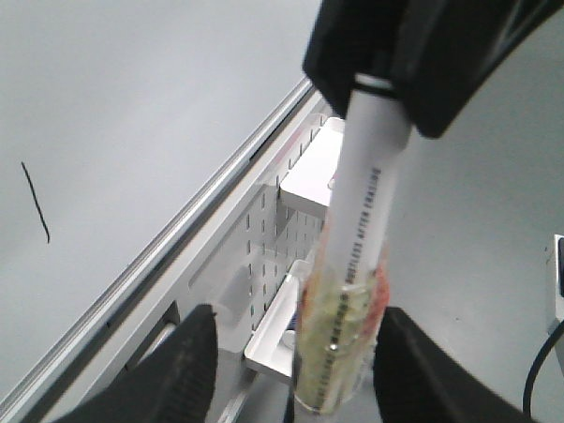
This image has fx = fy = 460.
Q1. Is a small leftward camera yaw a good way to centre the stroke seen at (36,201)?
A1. Yes

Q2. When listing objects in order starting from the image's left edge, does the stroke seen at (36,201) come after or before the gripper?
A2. Before

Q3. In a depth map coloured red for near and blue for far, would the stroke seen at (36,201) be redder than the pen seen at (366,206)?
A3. No

